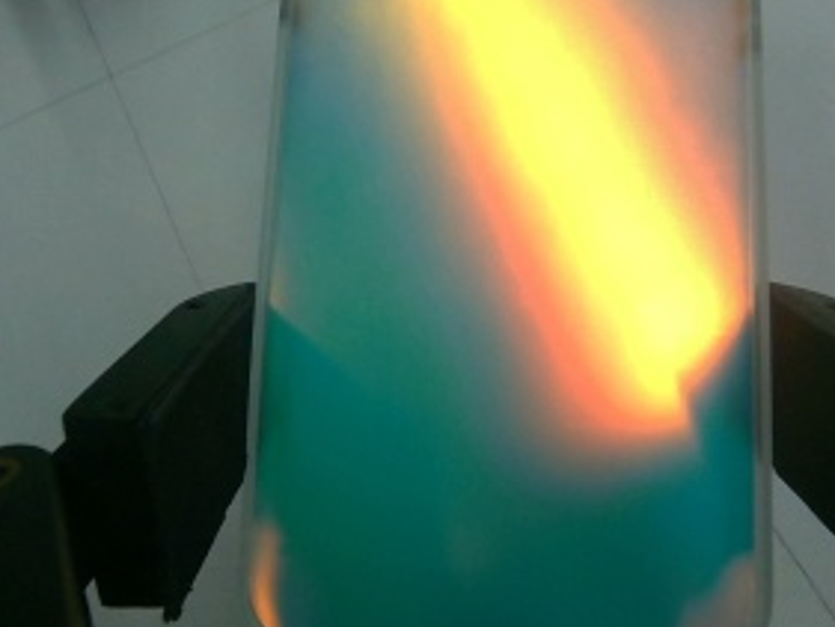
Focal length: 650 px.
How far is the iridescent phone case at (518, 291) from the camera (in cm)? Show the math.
Actual size: about 6.4 cm
Endpoints: (262, 291), (762, 291)
Apparent size = 762 - 262 = 500 px
Depth = focal length * actual size / apparent size = 650 * 6.4 / 500 = 8.3 cm
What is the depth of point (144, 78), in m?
0.190
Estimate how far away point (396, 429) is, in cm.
8.0
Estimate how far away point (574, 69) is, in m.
0.086
